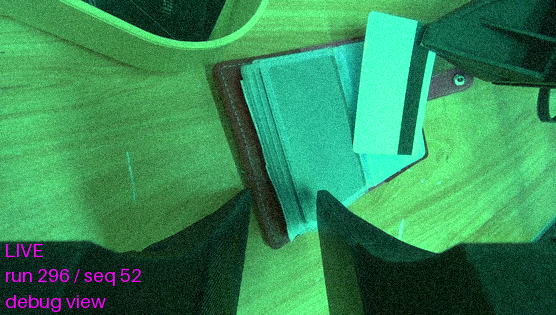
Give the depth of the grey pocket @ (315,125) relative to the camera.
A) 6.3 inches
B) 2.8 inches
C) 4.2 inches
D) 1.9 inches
A) 6.3 inches
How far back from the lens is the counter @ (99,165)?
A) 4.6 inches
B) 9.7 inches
A) 4.6 inches
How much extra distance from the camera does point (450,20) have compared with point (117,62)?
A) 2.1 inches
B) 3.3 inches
A) 2.1 inches
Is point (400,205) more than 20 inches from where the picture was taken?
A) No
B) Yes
A) No
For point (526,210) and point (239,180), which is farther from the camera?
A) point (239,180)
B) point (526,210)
B) point (526,210)
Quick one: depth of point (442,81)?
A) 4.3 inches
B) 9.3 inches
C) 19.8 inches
B) 9.3 inches
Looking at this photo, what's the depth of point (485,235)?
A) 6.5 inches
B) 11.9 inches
B) 11.9 inches
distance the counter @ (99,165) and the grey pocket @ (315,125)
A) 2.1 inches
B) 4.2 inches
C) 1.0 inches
B) 4.2 inches
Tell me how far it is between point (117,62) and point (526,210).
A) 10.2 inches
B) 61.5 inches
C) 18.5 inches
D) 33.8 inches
C) 18.5 inches
